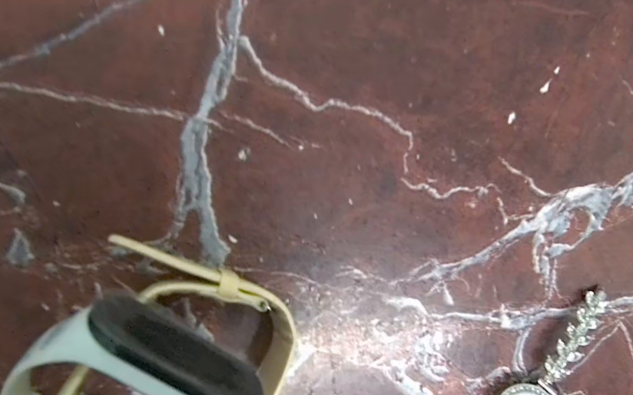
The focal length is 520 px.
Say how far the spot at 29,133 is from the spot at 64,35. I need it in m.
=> approx. 0.025 m
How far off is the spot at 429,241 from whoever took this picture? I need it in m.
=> approx. 0.174 m
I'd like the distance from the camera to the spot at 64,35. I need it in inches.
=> approx. 5.4 in
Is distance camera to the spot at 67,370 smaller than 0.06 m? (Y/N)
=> N
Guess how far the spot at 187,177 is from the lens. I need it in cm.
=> approx. 14.8 cm
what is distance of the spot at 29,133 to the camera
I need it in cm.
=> approx. 13.5 cm
